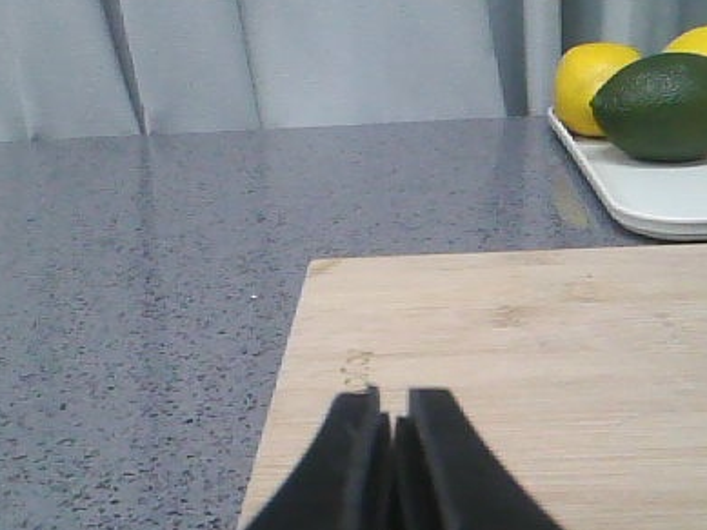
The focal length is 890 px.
depth of the wooden cutting board @ (666, 429)
(in m) Format: JSON
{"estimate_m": 0.252}
Hey, which is nearer the camera, point (575, 338) or point (55, 323)? Format: JSON
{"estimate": "point (575, 338)"}
How far does the camera sit from point (573, 289) (m)? Format: JSON
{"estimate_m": 0.344}
From the camera, how far is point (91, 249) (m)? Format: JSON
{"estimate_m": 0.467}
What's nearer the camera in this picture, point (157, 423) or point (546, 209)? Format: JSON
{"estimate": "point (157, 423)"}
Could you tell me how far apart point (575, 338) and the wooden cutting board @ (666, 429) really are (m)? Format: JSON
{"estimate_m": 0.059}
Can you tell how far point (382, 353) is from the camera (m)? Format: JSON
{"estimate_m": 0.305}
